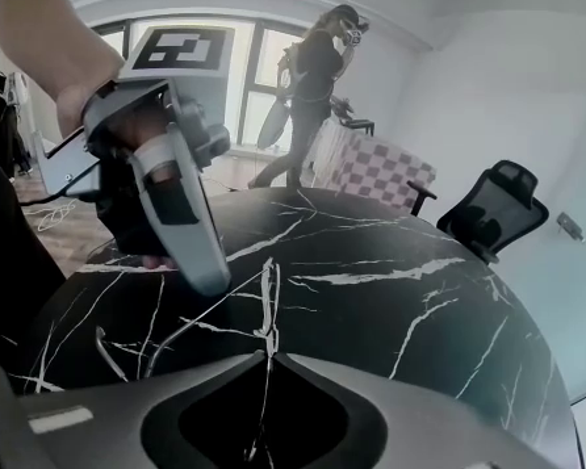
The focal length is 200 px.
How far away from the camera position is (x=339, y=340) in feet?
0.494

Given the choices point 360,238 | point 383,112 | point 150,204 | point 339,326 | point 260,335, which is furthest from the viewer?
point 383,112

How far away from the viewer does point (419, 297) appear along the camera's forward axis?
22.1cm

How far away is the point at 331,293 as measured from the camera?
19.1cm

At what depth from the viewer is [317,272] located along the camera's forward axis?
0.209m

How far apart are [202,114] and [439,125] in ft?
8.445

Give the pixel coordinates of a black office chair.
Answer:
[498, 216]

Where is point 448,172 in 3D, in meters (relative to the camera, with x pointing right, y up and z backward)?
(1.517, 0.626, -1.649)

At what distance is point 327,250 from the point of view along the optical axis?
245mm

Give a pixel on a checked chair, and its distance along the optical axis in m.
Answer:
(380, 176), 1.272 m

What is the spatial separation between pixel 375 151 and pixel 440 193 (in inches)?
44.03

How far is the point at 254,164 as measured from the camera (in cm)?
253.4

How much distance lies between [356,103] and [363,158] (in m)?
1.900

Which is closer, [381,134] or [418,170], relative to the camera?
[418,170]

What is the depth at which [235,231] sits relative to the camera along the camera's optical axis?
0.231 meters

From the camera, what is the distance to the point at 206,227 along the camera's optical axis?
10.3 cm

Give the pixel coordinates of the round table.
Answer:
[406,308]

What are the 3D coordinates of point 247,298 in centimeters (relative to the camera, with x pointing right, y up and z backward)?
(-3.9, -5.6, -16.1)

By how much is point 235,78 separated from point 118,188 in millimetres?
3016

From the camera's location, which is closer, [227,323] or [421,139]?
[227,323]
